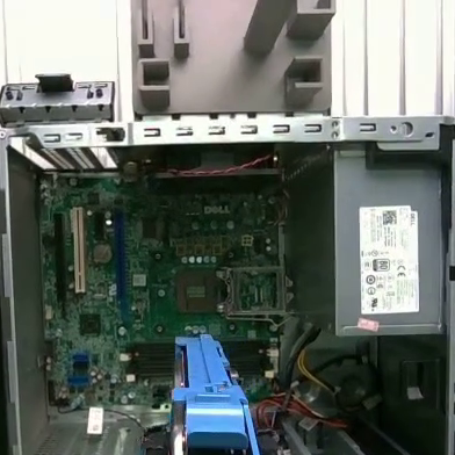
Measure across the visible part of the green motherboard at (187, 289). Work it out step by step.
Real span ~ 24.4 cm
Edges: (44, 290), (288, 289)
Apparent span = sqrt((288 - 44)**2 + (290 - 289)**2) = 244 px
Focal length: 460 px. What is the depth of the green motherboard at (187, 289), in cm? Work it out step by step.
Distance from the camera = focal length * real span / apparent span = 460 * 24.4 / 244 = 46.0 cm
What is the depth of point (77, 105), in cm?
34.6
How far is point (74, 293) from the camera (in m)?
0.47
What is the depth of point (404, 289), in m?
0.33
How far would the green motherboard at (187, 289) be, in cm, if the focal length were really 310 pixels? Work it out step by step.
Distance from the camera = focal length * real span / apparent span = 310 * 24.4 / 244 = 31.0 cm
